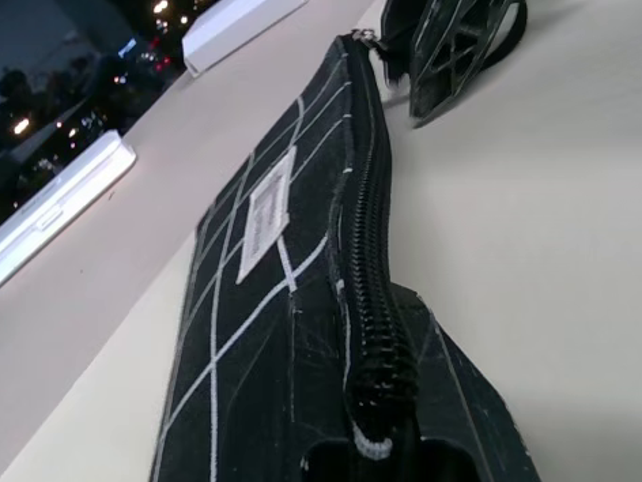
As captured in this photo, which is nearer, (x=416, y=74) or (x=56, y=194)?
(x=416, y=74)

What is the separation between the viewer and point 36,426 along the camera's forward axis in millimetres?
260

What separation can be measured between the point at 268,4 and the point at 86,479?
508 millimetres

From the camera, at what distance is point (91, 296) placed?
350 mm

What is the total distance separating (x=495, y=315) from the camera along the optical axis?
13.7cm

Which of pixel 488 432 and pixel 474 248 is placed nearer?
pixel 488 432

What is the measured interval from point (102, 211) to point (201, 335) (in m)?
0.405

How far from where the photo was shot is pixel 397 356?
0.067 m

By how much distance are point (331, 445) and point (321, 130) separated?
12.0 cm

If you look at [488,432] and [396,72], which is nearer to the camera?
[488,432]

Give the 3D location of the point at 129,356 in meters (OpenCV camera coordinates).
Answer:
(-0.092, 0.055, 0.250)

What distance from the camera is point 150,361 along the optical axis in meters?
0.234

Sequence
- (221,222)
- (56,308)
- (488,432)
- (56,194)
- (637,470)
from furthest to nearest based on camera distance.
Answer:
(56,194) > (56,308) > (221,222) > (637,470) > (488,432)

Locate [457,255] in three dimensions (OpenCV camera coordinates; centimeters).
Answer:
(4.1, 0.5, 16.2)

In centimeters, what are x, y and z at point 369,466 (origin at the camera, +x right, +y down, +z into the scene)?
(0.6, 2.6, 6.1)

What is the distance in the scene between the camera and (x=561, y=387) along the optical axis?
0.383 ft

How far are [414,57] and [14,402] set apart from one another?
28.6 cm

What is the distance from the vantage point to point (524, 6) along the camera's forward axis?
0.244 m

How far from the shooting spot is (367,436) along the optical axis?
61 millimetres

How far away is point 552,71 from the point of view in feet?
0.670

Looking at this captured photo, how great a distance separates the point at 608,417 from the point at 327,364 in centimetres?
7.2

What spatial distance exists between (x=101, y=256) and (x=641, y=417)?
0.380 meters

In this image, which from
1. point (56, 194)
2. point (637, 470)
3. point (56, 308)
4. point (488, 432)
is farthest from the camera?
point (56, 194)
